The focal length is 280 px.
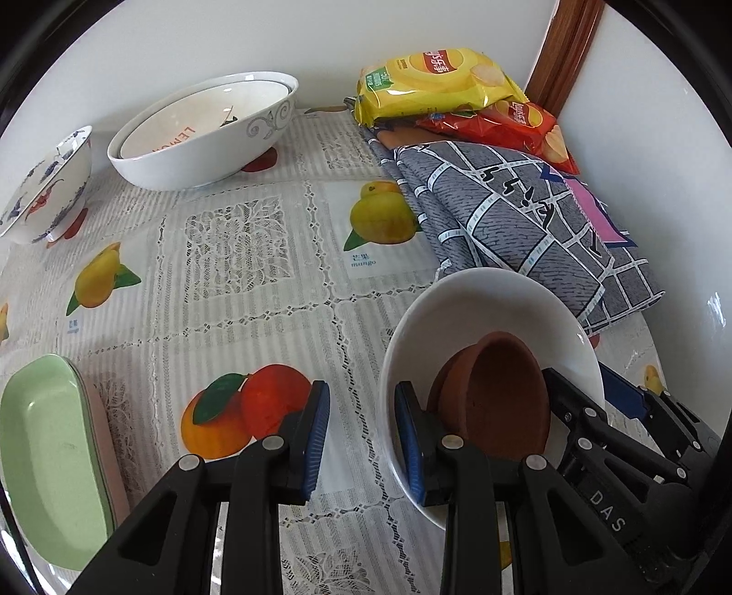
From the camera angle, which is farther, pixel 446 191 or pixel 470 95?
pixel 470 95

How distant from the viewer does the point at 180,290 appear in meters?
0.166

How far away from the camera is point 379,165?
0.795ft

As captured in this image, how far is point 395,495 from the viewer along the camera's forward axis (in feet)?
0.425

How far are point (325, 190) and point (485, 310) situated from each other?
0.157 metres

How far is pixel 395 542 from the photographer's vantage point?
0.117 m

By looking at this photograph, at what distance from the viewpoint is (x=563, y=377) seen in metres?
0.118

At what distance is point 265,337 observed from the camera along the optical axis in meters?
0.160

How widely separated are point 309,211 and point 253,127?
8.2 cm

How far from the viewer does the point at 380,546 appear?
0.116 metres

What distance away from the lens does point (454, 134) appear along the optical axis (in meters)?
0.264

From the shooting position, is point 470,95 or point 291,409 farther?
point 470,95

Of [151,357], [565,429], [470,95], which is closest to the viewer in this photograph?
[565,429]

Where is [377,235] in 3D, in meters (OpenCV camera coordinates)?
(0.012, -0.062, 0.201)

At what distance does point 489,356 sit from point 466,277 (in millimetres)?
40

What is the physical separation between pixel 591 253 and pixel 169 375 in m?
0.347

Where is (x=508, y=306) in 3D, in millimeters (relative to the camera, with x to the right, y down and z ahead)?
(75, -6, 130)
